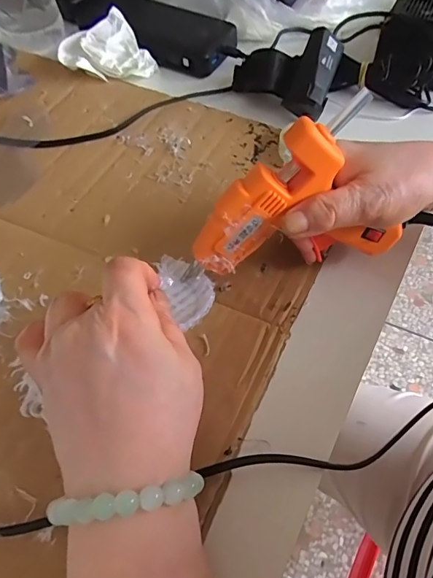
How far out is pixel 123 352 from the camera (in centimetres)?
20.0

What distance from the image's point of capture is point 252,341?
0.942 feet

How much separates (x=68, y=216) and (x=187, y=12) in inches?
11.33

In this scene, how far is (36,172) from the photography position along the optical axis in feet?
1.292

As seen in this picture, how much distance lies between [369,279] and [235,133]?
179 millimetres

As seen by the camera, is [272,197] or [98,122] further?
[98,122]

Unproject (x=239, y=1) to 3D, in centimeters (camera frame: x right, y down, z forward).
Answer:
(2.9, -29.1, 47.2)

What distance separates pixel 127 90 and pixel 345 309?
29.7cm

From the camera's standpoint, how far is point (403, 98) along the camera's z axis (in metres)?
0.411

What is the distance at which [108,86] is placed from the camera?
0.457 m

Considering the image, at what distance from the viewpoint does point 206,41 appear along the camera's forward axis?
479 mm

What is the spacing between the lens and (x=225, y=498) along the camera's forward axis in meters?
0.235

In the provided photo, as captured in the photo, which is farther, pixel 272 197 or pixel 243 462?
pixel 272 197

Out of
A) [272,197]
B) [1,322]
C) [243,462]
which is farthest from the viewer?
[1,322]

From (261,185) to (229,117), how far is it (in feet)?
0.614

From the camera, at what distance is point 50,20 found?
52.3 centimetres

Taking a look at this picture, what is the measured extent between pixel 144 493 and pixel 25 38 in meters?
0.509

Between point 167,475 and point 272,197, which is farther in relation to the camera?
point 272,197

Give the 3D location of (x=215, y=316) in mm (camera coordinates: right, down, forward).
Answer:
(2, 21, 298)

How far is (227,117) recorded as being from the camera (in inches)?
16.52

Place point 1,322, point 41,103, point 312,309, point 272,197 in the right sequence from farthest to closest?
1. point 41,103
2. point 312,309
3. point 1,322
4. point 272,197

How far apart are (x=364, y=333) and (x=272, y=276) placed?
12.7 centimetres

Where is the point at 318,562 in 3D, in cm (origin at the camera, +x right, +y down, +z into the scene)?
(22.0, 58.6, 85.0)
